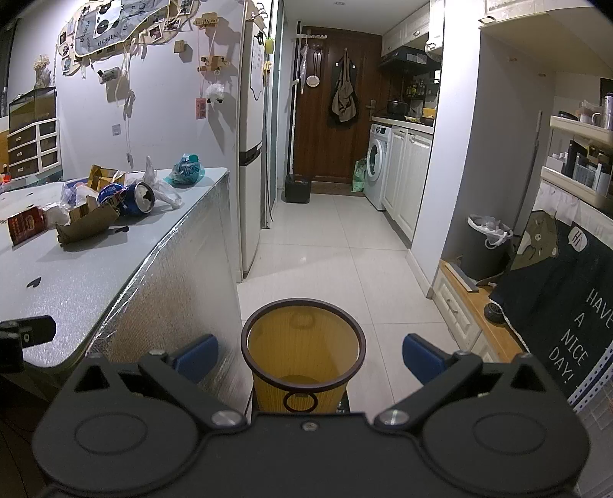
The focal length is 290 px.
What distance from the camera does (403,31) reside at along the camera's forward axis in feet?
6.161

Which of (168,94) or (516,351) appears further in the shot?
(168,94)

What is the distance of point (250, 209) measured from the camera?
1.578 meters

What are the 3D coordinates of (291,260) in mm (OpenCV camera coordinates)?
(-139, -37, 1835)

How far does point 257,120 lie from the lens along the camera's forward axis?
1396 millimetres

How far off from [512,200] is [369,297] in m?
0.967

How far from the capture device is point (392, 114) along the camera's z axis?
8.680 ft

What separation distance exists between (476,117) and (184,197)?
1.277 metres

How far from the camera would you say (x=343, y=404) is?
0.720 metres

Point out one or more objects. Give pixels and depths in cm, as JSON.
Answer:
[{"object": "washing machine", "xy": [377, 164], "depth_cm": 264.7}, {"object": "fridge", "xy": [251, 153], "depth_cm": 136.8}, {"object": "grey lined bin", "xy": [484, 245], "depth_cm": 117.7}, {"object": "low wooden cabinet", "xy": [471, 306], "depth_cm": 112.7}, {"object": "wastebasket", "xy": [302, 356], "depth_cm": 73.4}, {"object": "tiled floor", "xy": [326, 245], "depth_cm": 206.0}]

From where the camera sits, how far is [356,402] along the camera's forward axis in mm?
976

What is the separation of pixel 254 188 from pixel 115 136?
869mm

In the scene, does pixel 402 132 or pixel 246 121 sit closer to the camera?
pixel 246 121

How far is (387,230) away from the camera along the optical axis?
2363 mm

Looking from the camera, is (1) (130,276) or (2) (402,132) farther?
(2) (402,132)

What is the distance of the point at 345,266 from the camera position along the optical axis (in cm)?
181.8

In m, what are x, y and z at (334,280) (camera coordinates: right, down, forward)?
(0.127, 0.085, 1.678)

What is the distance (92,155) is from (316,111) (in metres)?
2.510
